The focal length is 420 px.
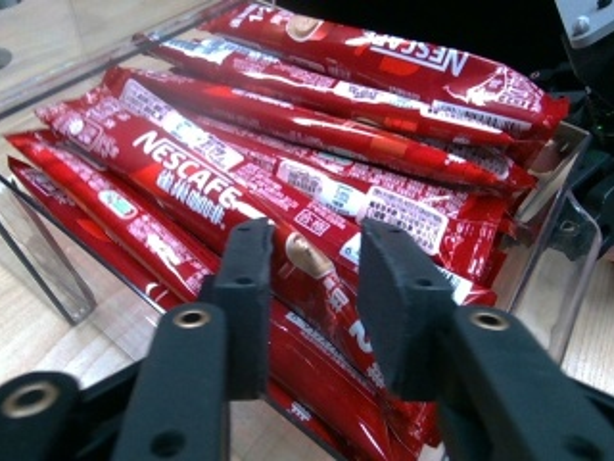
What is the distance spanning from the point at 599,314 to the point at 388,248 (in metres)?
0.198

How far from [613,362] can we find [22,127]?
10.51 inches

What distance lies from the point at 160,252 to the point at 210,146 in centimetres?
4.1

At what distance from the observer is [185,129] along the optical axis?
0.134 meters

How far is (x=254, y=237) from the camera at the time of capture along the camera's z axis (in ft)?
0.291

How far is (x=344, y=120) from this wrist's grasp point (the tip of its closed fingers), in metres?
0.050

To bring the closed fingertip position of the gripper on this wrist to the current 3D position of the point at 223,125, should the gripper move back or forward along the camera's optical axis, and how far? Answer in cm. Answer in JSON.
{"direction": "forward", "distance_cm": 3.2}

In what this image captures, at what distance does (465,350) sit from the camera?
6.3cm

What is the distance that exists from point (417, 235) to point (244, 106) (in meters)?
0.072

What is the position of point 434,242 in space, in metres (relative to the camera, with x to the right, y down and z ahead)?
(0.036, 0.004, 0.120)

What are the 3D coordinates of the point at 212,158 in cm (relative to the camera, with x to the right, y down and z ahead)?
(-3.0, -2.3, 12.9)

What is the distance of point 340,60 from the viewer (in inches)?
6.16

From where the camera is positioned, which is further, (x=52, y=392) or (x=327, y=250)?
(x=327, y=250)

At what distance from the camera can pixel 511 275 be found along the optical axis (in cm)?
11.7

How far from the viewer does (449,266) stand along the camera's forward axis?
11.7 cm

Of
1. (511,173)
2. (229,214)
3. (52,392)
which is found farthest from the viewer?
(511,173)

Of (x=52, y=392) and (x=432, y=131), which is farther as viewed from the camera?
(x=432, y=131)

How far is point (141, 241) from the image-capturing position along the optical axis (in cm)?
11.0

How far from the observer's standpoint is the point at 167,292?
11.2cm

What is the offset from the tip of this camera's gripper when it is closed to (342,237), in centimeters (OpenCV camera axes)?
(0.9, -0.6, 0.4)

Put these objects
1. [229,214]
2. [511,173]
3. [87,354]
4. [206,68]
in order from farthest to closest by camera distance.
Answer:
[87,354] → [206,68] → [511,173] → [229,214]

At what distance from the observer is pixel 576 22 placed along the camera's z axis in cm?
16.4

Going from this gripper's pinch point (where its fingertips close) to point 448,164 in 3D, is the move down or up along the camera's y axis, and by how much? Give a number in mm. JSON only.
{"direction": "up", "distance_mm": 27}

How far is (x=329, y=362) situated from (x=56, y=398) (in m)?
0.057

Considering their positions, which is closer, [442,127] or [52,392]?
[52,392]

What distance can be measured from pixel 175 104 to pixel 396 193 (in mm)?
83

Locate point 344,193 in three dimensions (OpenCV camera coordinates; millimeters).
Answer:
(11, -11, 128)
